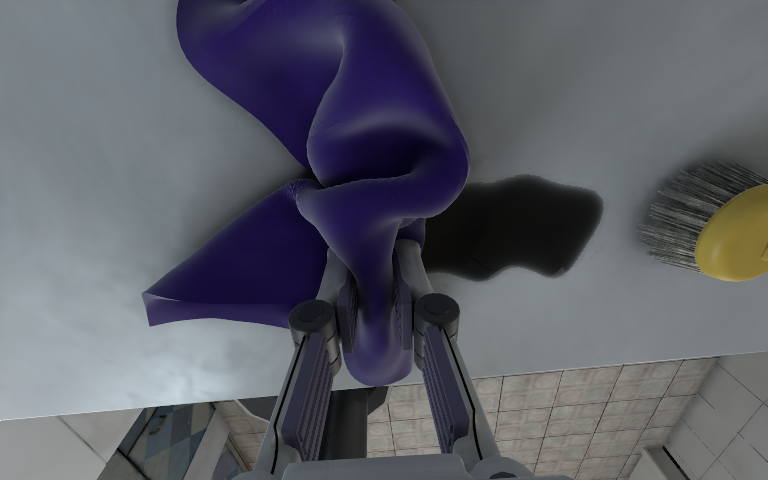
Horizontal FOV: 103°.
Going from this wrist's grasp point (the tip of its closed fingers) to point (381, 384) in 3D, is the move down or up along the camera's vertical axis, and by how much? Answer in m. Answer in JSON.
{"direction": "down", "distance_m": 0.050}

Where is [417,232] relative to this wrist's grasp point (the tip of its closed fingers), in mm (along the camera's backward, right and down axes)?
(-6, 19, -22)

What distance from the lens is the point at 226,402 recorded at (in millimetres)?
1439

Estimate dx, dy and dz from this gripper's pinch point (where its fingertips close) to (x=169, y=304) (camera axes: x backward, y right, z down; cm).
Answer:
(-1.6, -10.2, 1.4)

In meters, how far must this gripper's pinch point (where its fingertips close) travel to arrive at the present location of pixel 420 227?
0.032

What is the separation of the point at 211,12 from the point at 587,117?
143 mm

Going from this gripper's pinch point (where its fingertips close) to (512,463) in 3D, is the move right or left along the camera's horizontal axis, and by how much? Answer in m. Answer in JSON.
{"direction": "right", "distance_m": 0.029}

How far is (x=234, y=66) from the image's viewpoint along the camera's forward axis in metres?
0.098

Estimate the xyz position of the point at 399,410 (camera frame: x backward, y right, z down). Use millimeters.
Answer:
(-1513, 76, 841)

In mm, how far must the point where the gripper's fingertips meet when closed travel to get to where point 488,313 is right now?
84

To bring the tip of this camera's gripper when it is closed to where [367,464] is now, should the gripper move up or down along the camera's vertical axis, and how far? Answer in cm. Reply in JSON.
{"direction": "down", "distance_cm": 2.2}

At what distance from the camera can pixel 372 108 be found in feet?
0.285

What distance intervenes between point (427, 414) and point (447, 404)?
1695mm

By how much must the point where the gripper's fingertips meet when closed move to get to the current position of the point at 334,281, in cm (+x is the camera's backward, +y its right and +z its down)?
(2.1, -1.5, -0.3)

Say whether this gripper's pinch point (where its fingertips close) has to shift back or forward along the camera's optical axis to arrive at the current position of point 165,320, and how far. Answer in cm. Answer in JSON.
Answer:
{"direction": "forward", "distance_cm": 2.2}

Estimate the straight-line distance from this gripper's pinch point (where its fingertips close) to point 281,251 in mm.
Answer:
44

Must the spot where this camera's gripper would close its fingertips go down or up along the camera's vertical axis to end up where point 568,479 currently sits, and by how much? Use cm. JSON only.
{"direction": "down", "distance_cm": 1.9}

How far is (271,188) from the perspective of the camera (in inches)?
5.49

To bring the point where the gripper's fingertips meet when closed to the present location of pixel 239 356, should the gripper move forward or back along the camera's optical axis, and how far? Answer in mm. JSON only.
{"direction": "forward", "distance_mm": 57}

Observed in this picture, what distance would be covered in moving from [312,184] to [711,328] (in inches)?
10.13
